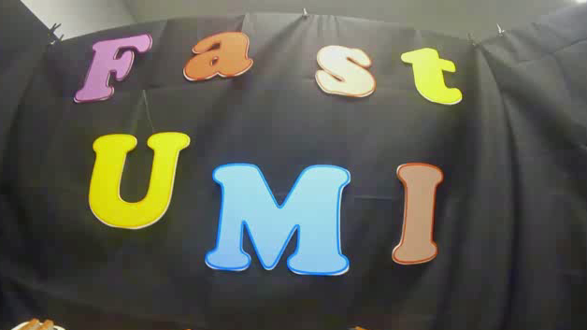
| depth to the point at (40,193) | 66 centimeters |
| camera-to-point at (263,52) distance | 86 centimeters |
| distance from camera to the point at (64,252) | 62 centimeters |
